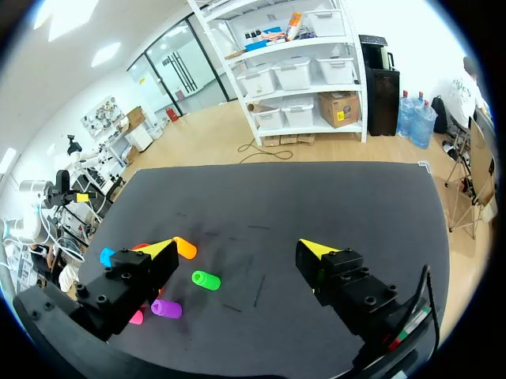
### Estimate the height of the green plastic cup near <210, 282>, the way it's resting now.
0.053 m.

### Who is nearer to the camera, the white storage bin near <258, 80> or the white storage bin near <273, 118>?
The white storage bin near <258, 80>.

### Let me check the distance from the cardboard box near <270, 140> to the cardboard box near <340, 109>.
0.769 m.

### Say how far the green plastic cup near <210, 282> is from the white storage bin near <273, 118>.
1.486 m.

